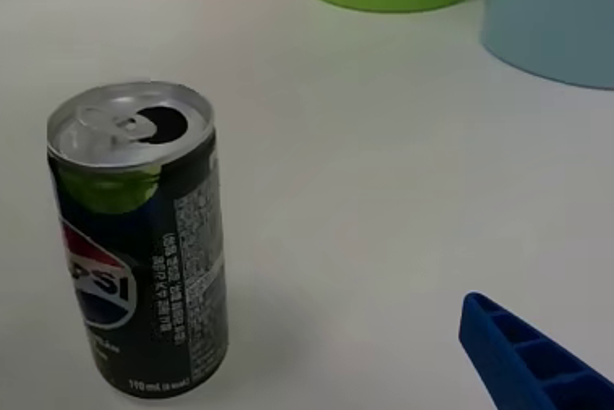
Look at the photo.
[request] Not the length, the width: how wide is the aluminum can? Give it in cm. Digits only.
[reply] 5
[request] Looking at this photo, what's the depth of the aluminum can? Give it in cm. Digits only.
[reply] 19
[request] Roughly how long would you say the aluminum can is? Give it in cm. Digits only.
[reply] 11
